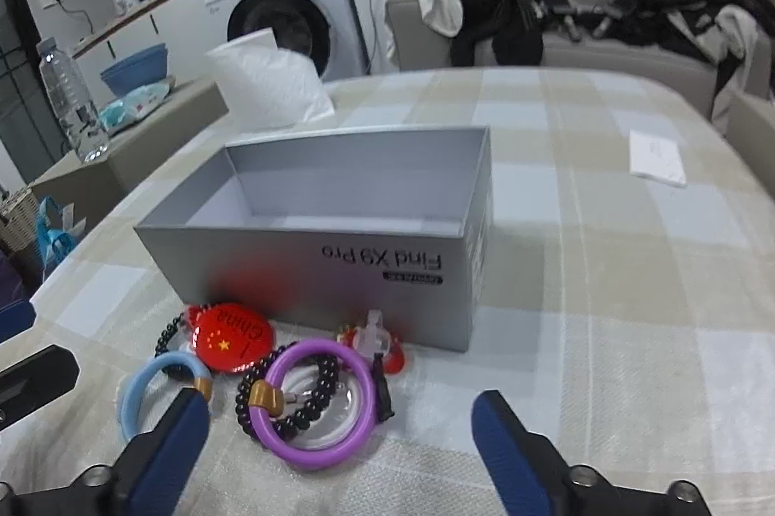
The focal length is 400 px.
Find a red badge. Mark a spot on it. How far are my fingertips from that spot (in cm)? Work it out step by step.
Where the fingertips would meet: at (346, 395), depth ≈ 12.9 cm
Red badge: at (232, 338), depth ≈ 19.1 cm
Forward = object depth - fingertip depth = 19.1 - 12.9 = 6.2 cm
Right of the fingertips ≈ -5.7 cm
Down from the fingertips ≈ -1.1 cm
Straight-line distance = √(forward² + right² + down²) = √(6.2² + (-5.7)² + (-1.1)²) = 8.5 cm
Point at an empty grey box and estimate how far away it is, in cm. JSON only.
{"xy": [267, 258], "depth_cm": 17.4}
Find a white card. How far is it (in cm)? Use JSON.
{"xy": [658, 156], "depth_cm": 23.6}
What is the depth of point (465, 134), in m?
0.189
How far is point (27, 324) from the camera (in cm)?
18.2
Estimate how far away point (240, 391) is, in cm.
17.2
